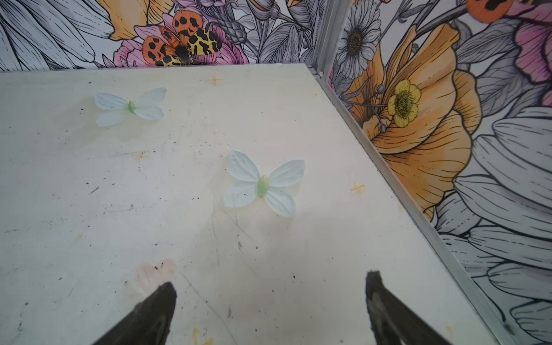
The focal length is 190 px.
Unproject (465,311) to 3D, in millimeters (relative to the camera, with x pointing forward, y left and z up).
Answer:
(183, -186, -116)

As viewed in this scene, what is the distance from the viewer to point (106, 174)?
0.747ft

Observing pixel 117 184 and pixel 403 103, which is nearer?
pixel 117 184

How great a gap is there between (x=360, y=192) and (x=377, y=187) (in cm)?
2.6

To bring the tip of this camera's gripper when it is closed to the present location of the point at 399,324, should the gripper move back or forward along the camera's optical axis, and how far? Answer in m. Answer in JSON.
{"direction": "back", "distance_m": 0.029}

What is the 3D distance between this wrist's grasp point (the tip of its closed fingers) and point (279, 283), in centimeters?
9.5

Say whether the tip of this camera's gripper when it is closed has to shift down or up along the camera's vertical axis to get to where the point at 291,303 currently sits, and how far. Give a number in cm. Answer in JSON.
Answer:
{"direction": "down", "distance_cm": 5.2}

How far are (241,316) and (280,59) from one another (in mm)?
481

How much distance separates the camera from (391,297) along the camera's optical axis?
74 mm

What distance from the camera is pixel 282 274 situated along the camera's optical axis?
0.608 ft

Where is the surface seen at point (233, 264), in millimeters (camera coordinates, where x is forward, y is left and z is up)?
(186, 36, -75)

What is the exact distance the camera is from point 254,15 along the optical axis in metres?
0.38

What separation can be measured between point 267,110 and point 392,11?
23.7cm

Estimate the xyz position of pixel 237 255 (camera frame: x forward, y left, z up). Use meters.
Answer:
(0.191, 0.033, -0.069)

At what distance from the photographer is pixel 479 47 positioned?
210mm

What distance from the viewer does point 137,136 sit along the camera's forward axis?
26.5cm

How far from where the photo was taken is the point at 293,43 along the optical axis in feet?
1.44

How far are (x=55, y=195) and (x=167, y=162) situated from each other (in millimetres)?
113

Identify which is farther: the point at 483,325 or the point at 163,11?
the point at 163,11

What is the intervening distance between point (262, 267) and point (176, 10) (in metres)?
0.43

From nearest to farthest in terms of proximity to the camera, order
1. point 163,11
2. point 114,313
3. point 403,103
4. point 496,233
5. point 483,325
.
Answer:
point 114,313, point 483,325, point 496,233, point 403,103, point 163,11

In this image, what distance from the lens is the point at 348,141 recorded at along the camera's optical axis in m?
0.30

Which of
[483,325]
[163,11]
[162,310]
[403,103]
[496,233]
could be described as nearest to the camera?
[162,310]

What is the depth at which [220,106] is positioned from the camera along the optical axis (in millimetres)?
321

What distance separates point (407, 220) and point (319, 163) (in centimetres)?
12.5

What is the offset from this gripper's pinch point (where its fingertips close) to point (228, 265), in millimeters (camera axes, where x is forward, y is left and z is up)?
(91, 40, -25)
